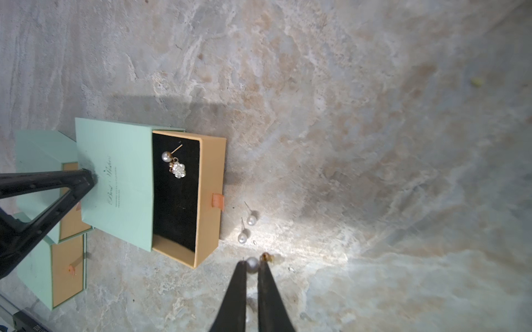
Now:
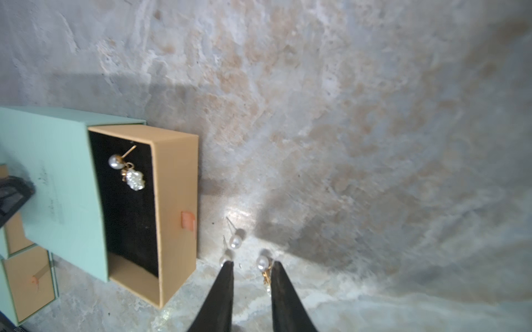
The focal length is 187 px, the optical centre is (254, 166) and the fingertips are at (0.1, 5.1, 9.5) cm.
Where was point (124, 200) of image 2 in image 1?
[167, 187]
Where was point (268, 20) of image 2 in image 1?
[278, 62]
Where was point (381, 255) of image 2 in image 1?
[361, 224]
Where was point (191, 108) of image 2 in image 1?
[221, 119]
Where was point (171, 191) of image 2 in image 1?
[209, 176]
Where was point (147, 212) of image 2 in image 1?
[184, 196]
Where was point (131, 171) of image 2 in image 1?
[176, 163]
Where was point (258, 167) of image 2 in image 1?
[269, 161]
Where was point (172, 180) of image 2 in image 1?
[210, 168]
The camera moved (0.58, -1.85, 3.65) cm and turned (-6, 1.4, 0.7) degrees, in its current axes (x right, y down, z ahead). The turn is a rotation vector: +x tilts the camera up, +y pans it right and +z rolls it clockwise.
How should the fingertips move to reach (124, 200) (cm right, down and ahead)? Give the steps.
Same point in image 1: (167, 187)
Lens distortion: small
Corrected for the turn = (167, 187) rotated by (6, -1.4, -0.7) degrees = (162, 169)
Shift in x = 162 - 124 = 38 px
Pixels from centre = 162 - 254 = -92 px
Depth = (focal length * move right - pixels from centre * move ahead) / shift = (187 * 0.58 - (-92) * 3.65) / 38 = (108.46 - (-335.8)) / 38 = 444.26 / 38 = 11.7 cm
Right of the camera = (x - centre x) * depth / focal length = (124 - 254) * 11.7 / 187 = -8.1 cm
Down from the camera = (y - centre y) * depth / focal length = (200 - 166) * 11.7 / 187 = 2.1 cm
Offset = (right, down, depth) - fingertips = (-8.1, 2.1, 11.7) - (0.1, 5.1, 9.5) = (-8.2, -3.0, 2.2) cm
Between the fingers? no
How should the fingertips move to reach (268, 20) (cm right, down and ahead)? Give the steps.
Same point in image 1: (278, 62)
Lens distortion: small
Corrected for the turn = (278, 62) rotated by (6, -1.4, -0.7) degrees = (273, 35)
Shift in y = 35 - 20 = 15 px
Pixels from centre = 35 - 166 = -131 px
Depth = (focal length * move down - pixels from centre * move ahead) / shift = (187 * (-1.85) - (-131) * 3.65) / 15 = (-345.95 - (-478.15)) / 15 = 132.2 / 15 = 8.8 cm
Right of the camera ~ 0.7 cm
Down from the camera ~ -6.4 cm
Offset = (right, down, depth) - fingertips = (0.7, -6.4, 8.8) - (0.1, 5.1, 9.5) = (0.6, -11.5, -0.7) cm
Between the fingers? no
